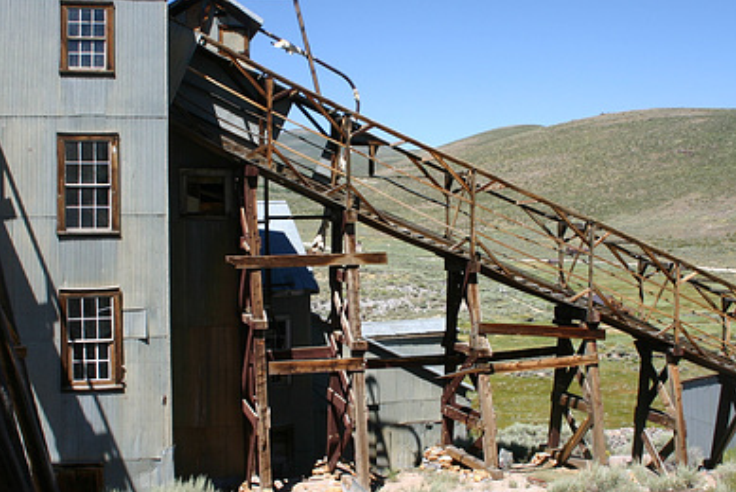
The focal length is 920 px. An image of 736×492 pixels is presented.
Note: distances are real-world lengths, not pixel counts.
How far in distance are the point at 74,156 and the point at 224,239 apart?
10.7 ft

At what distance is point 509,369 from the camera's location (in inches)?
704

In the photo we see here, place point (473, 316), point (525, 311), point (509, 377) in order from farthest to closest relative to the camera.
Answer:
point (525, 311)
point (509, 377)
point (473, 316)

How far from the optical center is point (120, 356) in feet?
49.4

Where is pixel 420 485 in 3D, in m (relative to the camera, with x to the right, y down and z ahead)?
(0.96, 4.36, 16.69)

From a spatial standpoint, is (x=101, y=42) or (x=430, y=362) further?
(x=430, y=362)

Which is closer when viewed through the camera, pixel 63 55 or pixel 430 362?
pixel 63 55

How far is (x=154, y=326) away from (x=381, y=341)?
8218 millimetres

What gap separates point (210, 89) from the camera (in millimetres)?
16964

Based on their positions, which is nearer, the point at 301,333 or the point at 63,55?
the point at 63,55

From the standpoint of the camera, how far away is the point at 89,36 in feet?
50.1

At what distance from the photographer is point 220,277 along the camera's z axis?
17166 millimetres

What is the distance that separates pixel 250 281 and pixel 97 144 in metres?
3.48

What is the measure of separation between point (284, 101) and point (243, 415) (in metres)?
6.00

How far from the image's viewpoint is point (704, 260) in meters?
68.1

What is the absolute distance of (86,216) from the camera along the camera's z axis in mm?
15120

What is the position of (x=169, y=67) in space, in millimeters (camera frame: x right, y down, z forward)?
(-3446, -3096, 15874)

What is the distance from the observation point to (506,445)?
70.9 feet

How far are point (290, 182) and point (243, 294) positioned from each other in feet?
7.52

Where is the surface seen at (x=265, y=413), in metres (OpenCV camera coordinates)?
(-1.78, 2.91, 15.87)

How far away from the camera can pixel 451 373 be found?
62.9ft

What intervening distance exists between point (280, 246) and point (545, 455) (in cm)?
771

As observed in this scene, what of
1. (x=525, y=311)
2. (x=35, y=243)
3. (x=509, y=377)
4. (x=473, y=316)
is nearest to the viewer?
(x=35, y=243)
